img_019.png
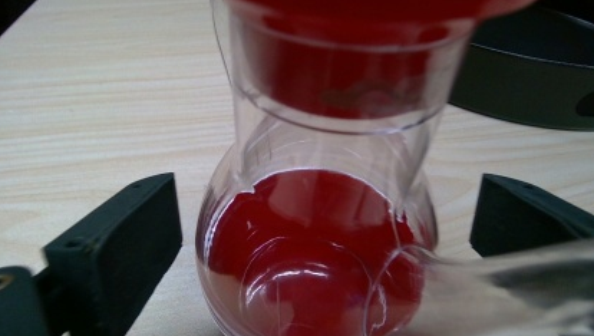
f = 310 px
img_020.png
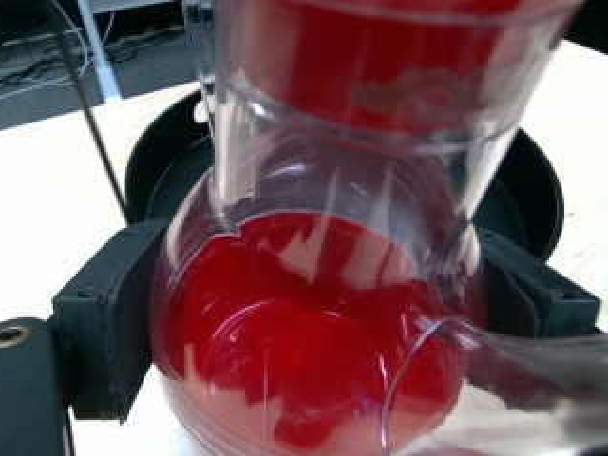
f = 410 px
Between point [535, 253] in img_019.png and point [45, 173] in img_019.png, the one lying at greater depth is point [45, 173] in img_019.png.
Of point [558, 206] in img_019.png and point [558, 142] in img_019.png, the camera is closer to point [558, 206] in img_019.png.
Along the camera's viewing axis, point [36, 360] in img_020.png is 5.7 centimeters out.
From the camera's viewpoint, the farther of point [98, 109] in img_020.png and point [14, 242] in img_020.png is point [98, 109] in img_020.png.
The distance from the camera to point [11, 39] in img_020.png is 180.4 centimeters.
